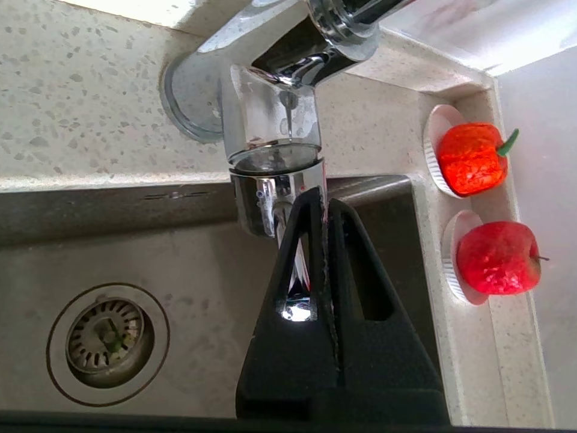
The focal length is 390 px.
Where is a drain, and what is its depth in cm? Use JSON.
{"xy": [109, 334], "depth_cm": 39.4}
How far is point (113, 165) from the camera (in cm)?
18.2
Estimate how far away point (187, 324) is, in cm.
45.1
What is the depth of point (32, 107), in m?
0.161
